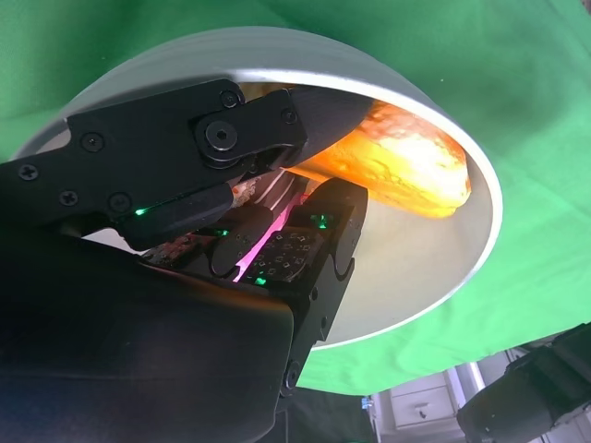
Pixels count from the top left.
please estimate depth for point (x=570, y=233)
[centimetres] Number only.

31

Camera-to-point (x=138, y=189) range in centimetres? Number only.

7

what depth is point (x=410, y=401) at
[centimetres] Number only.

201

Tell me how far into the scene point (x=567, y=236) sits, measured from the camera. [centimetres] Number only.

31

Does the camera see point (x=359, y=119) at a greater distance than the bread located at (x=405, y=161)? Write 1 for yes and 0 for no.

0

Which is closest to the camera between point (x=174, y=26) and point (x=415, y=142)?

point (x=415, y=142)

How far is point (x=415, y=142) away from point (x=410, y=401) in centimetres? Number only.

223

